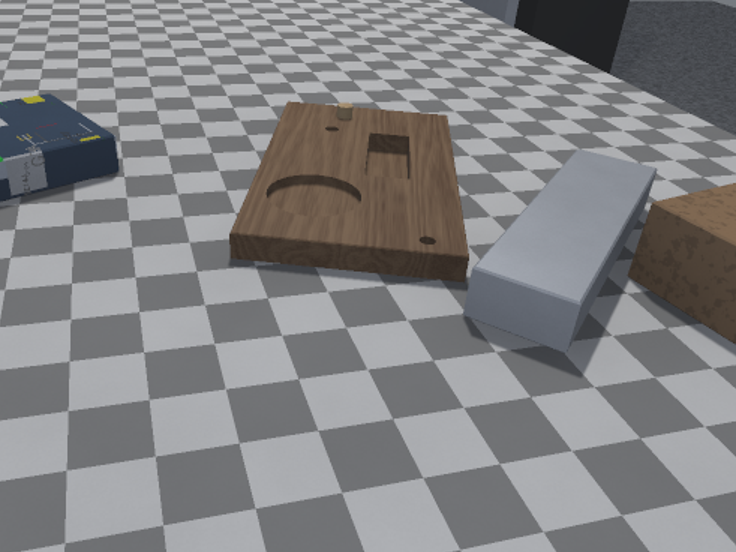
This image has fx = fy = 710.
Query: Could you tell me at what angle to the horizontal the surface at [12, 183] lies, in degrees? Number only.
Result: 90
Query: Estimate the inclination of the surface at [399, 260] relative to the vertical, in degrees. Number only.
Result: 0
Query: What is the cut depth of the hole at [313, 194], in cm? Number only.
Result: 0.4
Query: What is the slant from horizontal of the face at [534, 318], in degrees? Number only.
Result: 90
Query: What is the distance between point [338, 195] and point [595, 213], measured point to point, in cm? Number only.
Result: 10.6
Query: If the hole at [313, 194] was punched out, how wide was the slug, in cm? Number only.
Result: 4.1
